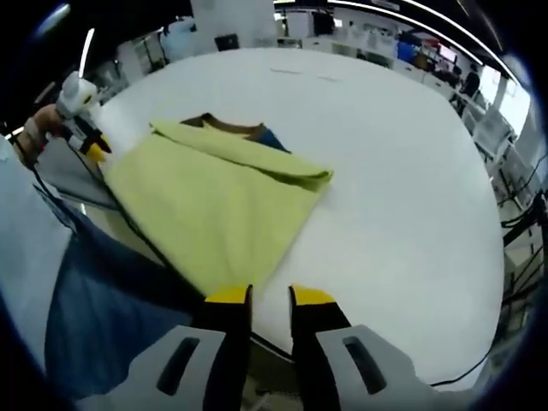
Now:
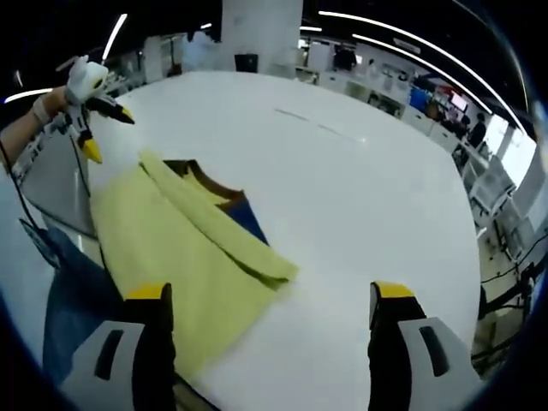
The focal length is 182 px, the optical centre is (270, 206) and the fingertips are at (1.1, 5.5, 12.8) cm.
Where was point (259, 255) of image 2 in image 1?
[296, 163]
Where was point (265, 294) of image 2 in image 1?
[308, 196]
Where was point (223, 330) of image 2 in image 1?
[274, 243]
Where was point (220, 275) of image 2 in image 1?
[258, 191]
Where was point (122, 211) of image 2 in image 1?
[145, 170]
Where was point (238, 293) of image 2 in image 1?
[282, 199]
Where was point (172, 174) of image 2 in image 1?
[190, 128]
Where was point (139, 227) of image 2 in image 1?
[165, 176]
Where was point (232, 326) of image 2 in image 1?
[283, 233]
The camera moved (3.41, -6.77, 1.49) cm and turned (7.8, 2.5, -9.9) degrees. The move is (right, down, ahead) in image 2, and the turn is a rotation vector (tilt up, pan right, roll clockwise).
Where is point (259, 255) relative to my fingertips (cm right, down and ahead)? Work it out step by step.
In image 1: (296, 163)
Lens distortion: small
Corrected for the turn = (296, 163) rotated by (-7.8, -2.5, 9.9) degrees = (292, 193)
Shift in y = 193 - 255 = -62 px
Pixels from centre = 193 - 206 = -13 px
Depth = (focal length * move down - pixels from centre * move ahead) / shift = (182 * (-6.77) - (-13) * 1.49) / (-62) = (-1232.14 - (-19.37)) / (-62) = -1212.77 / (-62) = 19.6 cm
Right of the camera ≈ -1.2 cm
Down from the camera ≈ 5.4 cm
Offset = (right, down, depth) - fingertips = (-1.2, 5.4, 19.6) - (1.1, 5.5, 12.8) = (-2.3, -0.1, 6.8) cm
Would the fingertips close on that exact spot? no
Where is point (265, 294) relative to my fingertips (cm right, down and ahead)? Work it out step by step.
In image 1: (308, 196)
Lens distortion: too large to triangulate
Depth by eye ≈ 16.9 cm
Right of the camera ≈ -0.5 cm
Down from the camera ≈ 9.0 cm
Offset = (right, down, depth) - fingertips = (-0.5, 9.0, 16.9) - (1.1, 5.5, 12.8) = (-1.6, 3.5, 4.1) cm
Would the fingertips close on that exact spot? no
